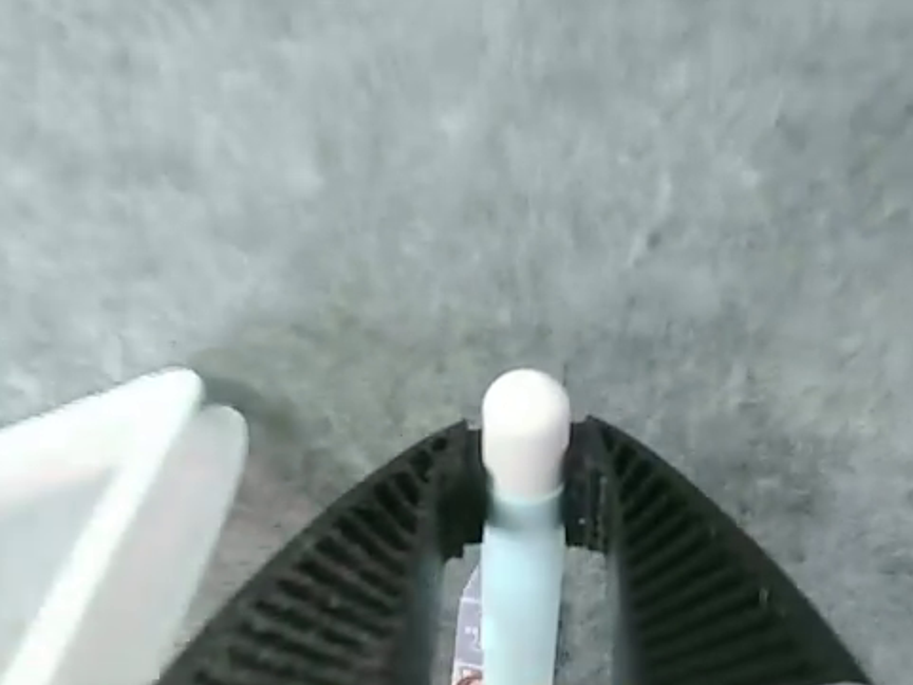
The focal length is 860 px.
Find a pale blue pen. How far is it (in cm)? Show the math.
Position in the image: (517, 592)
Endpoints: (480, 585), (560, 586)
Size in the image = √((560 − 480)² + (586 − 585)²) = 80 px
True size ≈ 1.3 cm
Depth = focal length × true size ÷ size in the image = 860 × 1.3 ÷ 80 = 14.0 cm
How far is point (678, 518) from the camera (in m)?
0.110
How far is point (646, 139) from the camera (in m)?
0.174
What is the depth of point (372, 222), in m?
0.186
